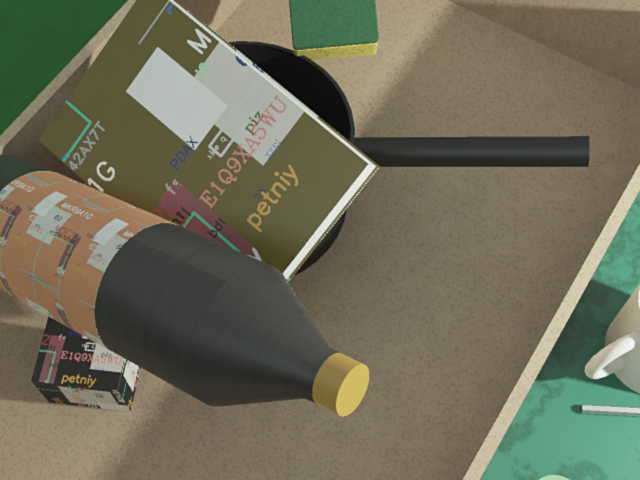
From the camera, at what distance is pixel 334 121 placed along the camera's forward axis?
0.748 meters

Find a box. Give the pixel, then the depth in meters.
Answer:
(82, 371), 0.653 meters

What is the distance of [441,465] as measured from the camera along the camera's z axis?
67.4cm

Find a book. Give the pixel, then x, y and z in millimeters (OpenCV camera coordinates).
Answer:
(206, 139), at (-74, -66, 615)

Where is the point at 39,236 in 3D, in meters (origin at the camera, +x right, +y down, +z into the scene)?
(-0.173, -0.002, 0.579)

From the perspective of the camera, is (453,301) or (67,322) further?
(453,301)

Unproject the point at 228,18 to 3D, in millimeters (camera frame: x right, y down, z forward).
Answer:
(-84, -204, 863)

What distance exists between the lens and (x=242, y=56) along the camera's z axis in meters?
0.640

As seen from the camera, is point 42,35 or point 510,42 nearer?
point 510,42

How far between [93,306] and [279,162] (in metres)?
0.148

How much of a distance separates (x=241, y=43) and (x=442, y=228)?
0.218 m

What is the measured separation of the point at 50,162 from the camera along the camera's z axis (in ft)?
2.369

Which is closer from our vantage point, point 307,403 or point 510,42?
point 307,403

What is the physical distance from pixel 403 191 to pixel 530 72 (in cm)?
17.0

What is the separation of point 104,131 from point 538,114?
1.254 ft

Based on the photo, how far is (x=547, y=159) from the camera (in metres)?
0.658

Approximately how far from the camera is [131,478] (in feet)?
2.197

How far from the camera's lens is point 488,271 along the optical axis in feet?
2.444

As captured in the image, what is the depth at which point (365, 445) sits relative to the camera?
0.681 metres
